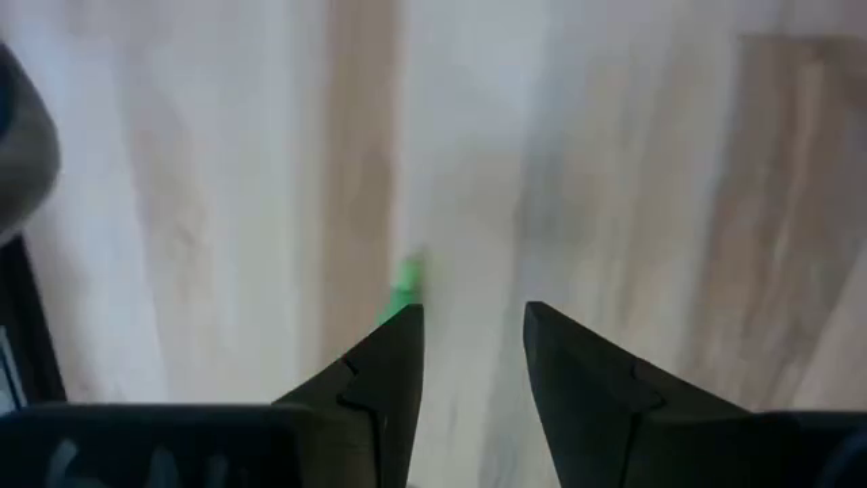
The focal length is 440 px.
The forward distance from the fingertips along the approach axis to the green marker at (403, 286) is 5 cm.
